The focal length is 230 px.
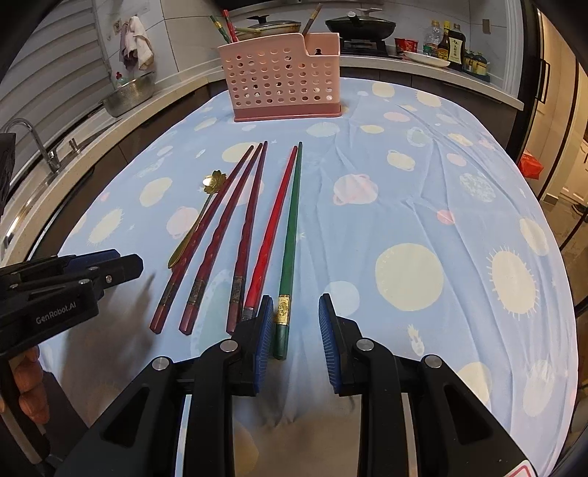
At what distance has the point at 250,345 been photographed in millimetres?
81

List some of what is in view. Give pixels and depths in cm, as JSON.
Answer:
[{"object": "red chopstick", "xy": [274, 217], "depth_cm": 18.5}, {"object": "pink holder", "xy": [283, 86], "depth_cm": 28.4}, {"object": "green chopstick", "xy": [290, 228], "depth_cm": 17.7}]

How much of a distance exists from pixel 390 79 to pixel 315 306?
2.772 feet

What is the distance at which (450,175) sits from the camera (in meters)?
0.204

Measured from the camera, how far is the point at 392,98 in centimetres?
37.7

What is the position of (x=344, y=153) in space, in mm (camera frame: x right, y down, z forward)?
(56, -105, 239)

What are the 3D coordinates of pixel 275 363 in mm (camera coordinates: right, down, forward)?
(-11, 66, 117)

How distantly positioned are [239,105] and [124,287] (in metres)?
0.326

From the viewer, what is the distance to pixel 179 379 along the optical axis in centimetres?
6.4

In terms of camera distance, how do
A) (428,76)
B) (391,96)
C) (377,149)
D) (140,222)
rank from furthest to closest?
(428,76), (391,96), (377,149), (140,222)

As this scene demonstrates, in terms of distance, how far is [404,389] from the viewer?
2.54 inches

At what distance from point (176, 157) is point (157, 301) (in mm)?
238

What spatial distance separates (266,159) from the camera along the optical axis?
24.7cm

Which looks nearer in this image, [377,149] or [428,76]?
[377,149]

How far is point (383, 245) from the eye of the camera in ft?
0.522

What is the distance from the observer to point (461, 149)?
0.788 ft

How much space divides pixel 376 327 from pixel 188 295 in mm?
128

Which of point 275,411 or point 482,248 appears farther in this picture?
point 482,248
